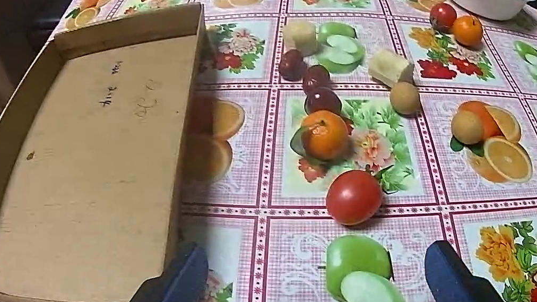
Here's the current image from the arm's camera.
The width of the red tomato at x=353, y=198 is 3 cm.
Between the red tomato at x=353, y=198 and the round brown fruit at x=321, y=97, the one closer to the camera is the red tomato.
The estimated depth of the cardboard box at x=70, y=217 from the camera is 19 cm.
